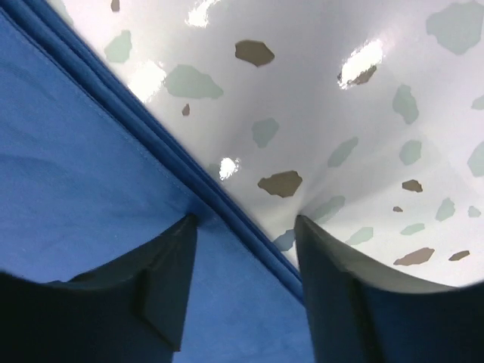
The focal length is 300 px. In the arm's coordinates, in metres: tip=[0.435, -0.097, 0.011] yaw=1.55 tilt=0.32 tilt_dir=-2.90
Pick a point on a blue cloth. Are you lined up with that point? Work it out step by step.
Blue cloth: pixel (91, 190)
Where the gripper would land: (245, 221)
Gap right in the image ≈ -0.074 m
Gap up in the image ≈ 0.017 m
Image right, in the arm's axes = (cos(yaw), sin(yaw)) = (cos(1.55), sin(1.55)) = (0.021, 1.000)
Image up, in the arm's axes = (-sin(yaw), cos(yaw)) = (-1.000, 0.021)
Move = gap right * image right + gap up * image up = -0.074 * (0.021, 1.000) + 0.017 * (-1.000, 0.021) = (-0.019, -0.074) m
Goal = tip + move = (0.435, -0.097) + (-0.019, -0.074) = (0.416, -0.171) m
Distance to move = sqrt((-0.019)^2 + (-0.074)^2) = 0.076 m
Lined up (within 0.02 m)? 0.076 >= 0.02, so no
